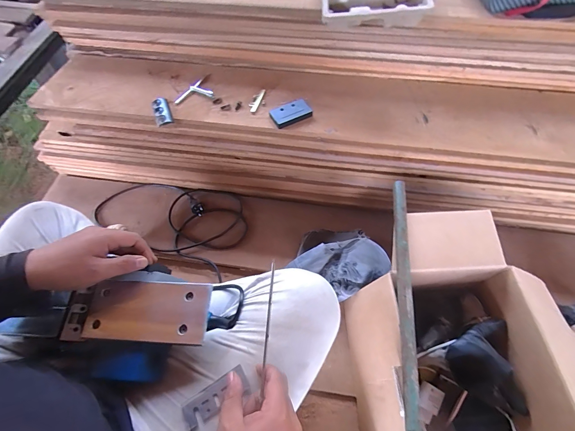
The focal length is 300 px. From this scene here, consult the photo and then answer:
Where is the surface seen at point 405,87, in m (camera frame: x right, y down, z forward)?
(0.263, -0.285, 0.661)

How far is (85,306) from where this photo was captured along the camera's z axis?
1.321 feet

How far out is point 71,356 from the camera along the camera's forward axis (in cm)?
39.5

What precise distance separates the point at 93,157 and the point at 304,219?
0.551 meters

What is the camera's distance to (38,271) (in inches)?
13.00

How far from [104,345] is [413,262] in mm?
470

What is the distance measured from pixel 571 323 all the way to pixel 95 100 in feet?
3.550

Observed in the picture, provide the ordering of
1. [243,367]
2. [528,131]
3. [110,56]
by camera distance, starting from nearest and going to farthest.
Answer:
[243,367], [528,131], [110,56]

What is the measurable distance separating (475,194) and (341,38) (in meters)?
0.444

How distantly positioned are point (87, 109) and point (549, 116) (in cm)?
97.6

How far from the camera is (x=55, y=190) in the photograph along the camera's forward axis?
0.787 m

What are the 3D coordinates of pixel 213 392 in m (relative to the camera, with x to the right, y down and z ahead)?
(-0.088, 0.211, 0.353)

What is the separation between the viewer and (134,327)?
0.375m

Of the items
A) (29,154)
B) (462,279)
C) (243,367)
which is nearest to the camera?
(243,367)

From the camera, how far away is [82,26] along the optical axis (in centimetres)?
69.1

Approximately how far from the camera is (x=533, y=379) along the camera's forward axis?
450 millimetres

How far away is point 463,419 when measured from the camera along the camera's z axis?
19.50 inches

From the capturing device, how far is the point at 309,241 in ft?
2.233

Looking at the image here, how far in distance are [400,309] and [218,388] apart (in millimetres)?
273

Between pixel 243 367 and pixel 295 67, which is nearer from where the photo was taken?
pixel 243 367

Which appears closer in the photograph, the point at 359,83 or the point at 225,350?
the point at 225,350

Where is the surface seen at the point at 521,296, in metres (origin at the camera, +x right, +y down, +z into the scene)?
(0.370, 0.127, 0.468)

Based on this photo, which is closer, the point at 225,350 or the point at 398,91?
the point at 225,350
